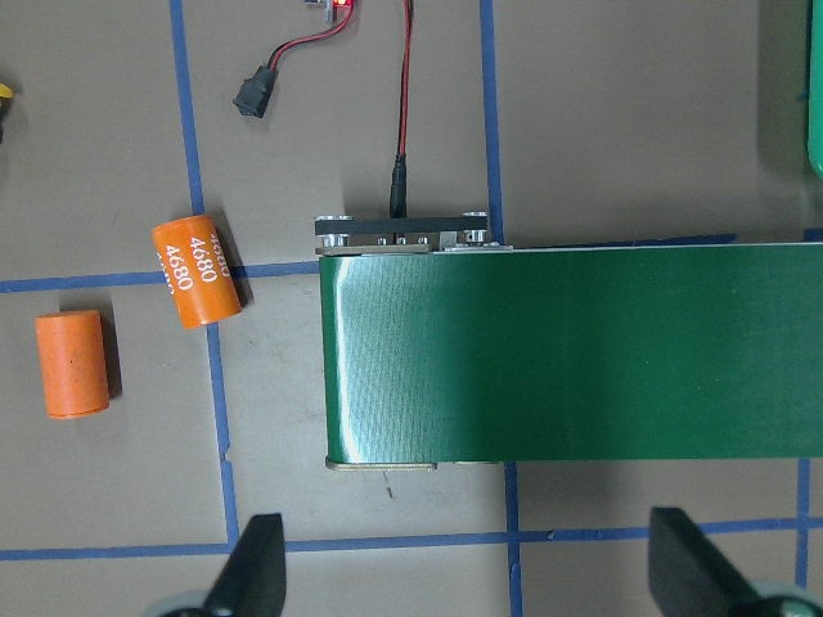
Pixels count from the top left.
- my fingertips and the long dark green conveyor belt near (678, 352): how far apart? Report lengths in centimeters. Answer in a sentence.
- Measured at the fingertips, my distance to the long dark green conveyor belt is 30.0 centimeters.
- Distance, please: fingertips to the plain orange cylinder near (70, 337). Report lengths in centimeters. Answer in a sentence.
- Measured from the fingertips, the plain orange cylinder near (70, 337) is 41.7 centimeters away.
